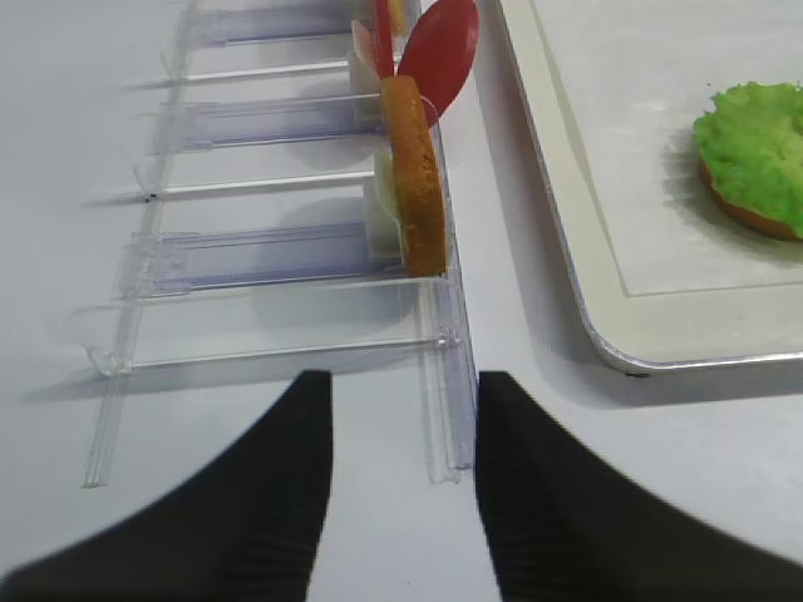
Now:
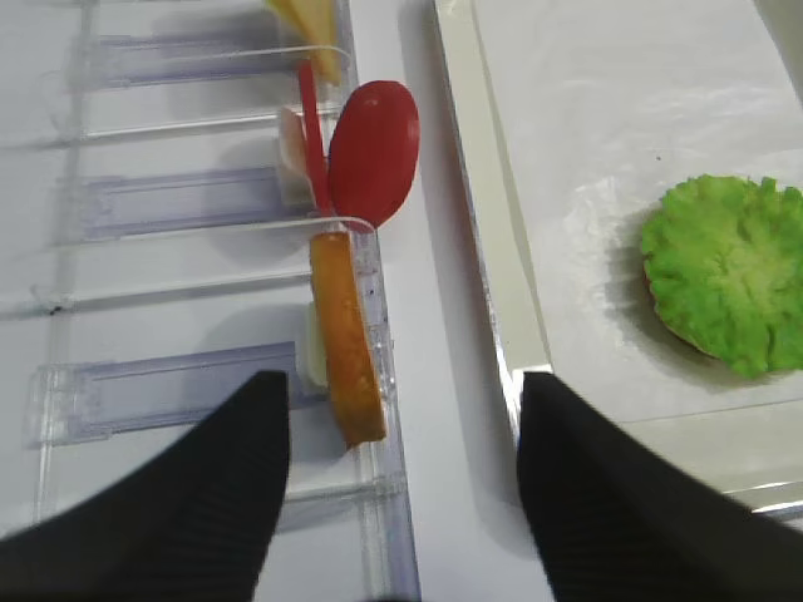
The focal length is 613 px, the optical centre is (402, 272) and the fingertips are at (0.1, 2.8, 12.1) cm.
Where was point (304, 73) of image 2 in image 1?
out of view
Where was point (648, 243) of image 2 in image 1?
[701, 136]
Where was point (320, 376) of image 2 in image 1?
[391, 210]
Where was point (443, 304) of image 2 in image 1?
[503, 198]
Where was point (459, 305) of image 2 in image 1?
[519, 198]
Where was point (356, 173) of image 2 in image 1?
[422, 71]
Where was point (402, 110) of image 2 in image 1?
[464, 12]
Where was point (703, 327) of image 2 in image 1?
[763, 199]
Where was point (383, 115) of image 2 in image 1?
[447, 21]
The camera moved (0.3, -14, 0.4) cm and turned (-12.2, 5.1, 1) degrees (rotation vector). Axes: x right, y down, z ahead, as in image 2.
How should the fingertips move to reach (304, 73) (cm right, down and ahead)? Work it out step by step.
Same point in image 1: out of view, so can't triangulate
Estimated depth ≈ 31.3 cm
Right of the camera = (x − centre x) × depth / focal length = (304 − 402) × 31.3 / 613 = -5.0 cm
Down from the camera = (y − centre y) × depth / focal length = (73 − 272) × 31.3 / 613 = -10.2 cm
Offset = (right, down, depth) − fingertips = (-5.0, -10.2, 31.3) − (0.1, 2.8, 12.1) = (-5.1, -13.0, 19.2) cm
If I closed now, would that point be between the fingertips? no
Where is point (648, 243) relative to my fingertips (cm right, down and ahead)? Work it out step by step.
Same point in image 1: (701, 136)
Lens distortion: small
With the camera's turn undone = (701, 136) rotated by (12.2, -5.1, -1) degrees = (651, -7)
Parallax in y = -7 − 243 = -250 px
Pixels from centre = -7 − 272 = -279 px
Depth = (focal length × move down − pixels from centre × move ahead) / parallax = (613 × (-14) − (-279) × 0.4) / (-250) = (-8582 − (-111.6)) / (-250) = -8470.4 / (-250) = 33.9 cm
Right of the camera = (x − centre x) × depth / focal length = (648 − 402) × 33.9 / 613 = 13.6 cm
Down from the camera = (y − centre y) × depth / focal length = (243 − 272) × 33.9 / 613 = -1.6 cm
Offset = (right, down, depth) − fingertips = (13.6, -1.6, 33.9) − (0.1, 2.8, 12.1) = (13.5, -4.4, 21.8) cm
If I closed now, would that point be between the fingertips? no
